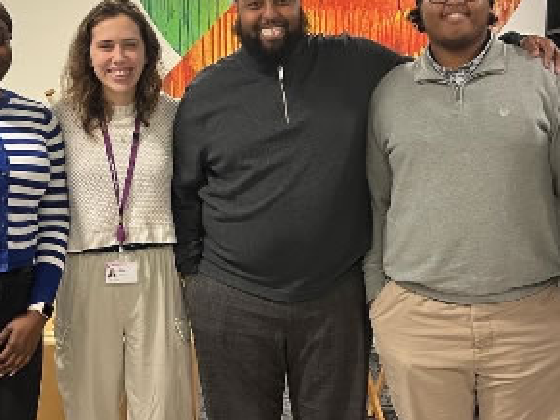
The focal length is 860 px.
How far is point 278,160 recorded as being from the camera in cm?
221

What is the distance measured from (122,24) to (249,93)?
0.39m

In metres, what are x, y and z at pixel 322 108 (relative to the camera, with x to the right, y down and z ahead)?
(0.10, -0.26, 2.23)

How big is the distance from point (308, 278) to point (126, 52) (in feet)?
2.50

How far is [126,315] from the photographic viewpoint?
228 cm

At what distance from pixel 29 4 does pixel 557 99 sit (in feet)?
14.4

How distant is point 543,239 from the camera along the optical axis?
6.96ft

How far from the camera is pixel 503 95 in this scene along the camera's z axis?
2.14m

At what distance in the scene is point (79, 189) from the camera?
7.39ft

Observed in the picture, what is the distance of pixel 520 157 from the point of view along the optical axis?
210cm

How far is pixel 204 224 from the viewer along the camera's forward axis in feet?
7.60

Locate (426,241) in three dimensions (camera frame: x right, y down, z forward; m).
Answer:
(0.35, 0.08, 2.14)

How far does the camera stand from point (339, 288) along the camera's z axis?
7.37 ft

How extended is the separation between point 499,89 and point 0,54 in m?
1.20

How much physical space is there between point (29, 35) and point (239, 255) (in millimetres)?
4051

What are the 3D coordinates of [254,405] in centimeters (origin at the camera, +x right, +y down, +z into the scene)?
(-7, 52, 229)

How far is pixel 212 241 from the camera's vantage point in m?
2.29

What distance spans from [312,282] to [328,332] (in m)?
0.14
